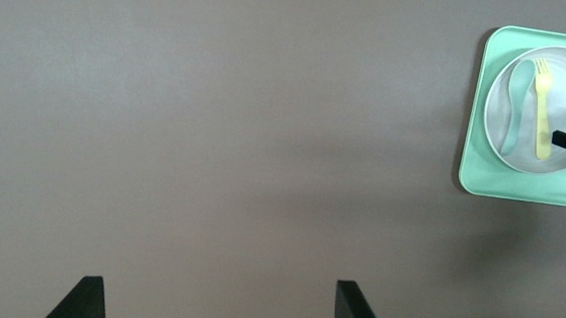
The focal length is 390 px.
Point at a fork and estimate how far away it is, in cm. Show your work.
Location: (544, 76)
Edge pixels: (543, 59), (543, 159)
Span in pixels = 159 - 59 = 100 px
Physical span ~ 15.9 cm
Depth = focal length * physical span / span in pixels = 390 * 15.9 / 100 = 62.0 cm
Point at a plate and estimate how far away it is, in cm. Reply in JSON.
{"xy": [521, 159], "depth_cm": 62.9}
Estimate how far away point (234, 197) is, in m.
0.620
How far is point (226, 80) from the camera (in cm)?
59.8
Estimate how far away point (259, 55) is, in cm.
59.6
